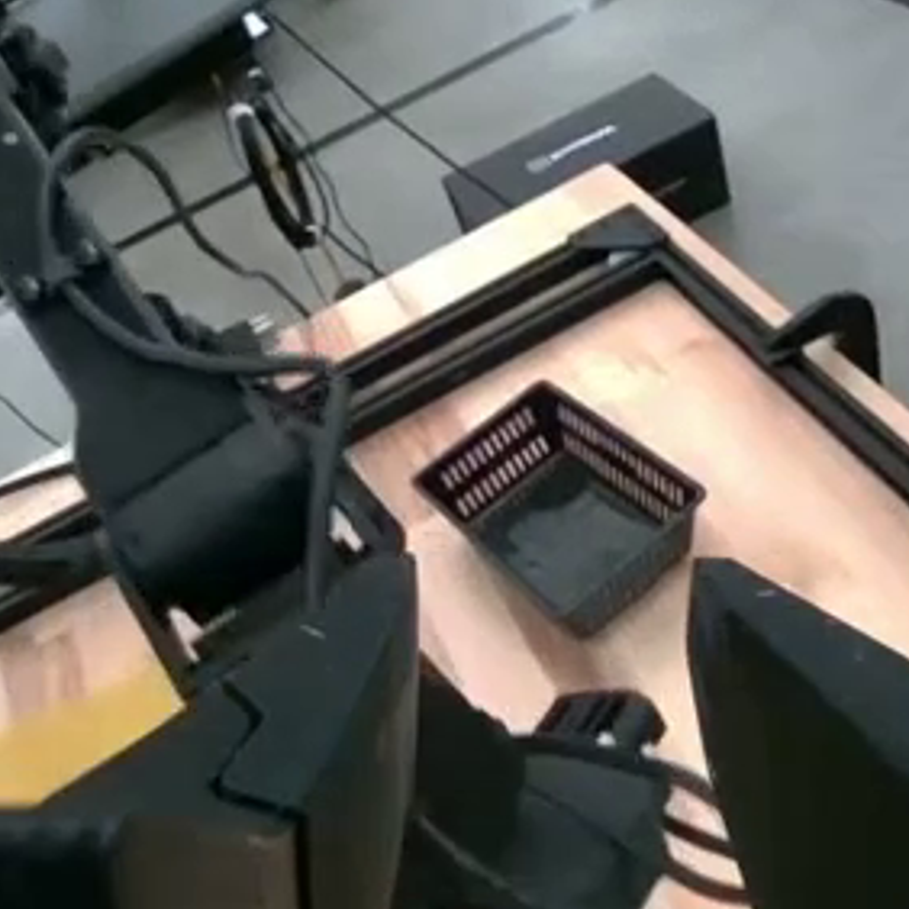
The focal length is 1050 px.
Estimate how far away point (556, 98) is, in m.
2.814
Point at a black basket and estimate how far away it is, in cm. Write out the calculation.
Location: (572, 507)
Endpoints: (500, 568), (627, 435)
Size in pixels = √((627 − 500)² + (568 − 435)²) = 184 px
Real size ≈ 11.7 cm
Depth = focal length × real size / size in pixels = 1050 × 11.7 / 184 = 66.8 cm
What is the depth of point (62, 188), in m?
0.376
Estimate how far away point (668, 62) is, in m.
2.761
